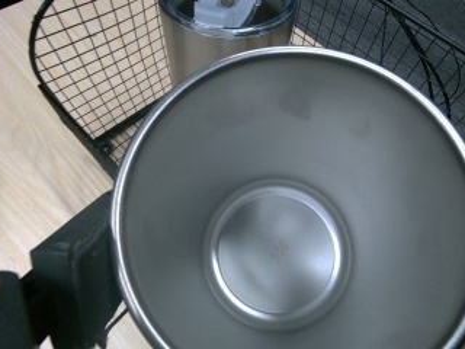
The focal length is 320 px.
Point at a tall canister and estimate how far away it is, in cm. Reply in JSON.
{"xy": [212, 28], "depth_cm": 17.9}
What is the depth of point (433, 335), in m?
0.070
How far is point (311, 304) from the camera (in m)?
0.102
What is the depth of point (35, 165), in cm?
31.6
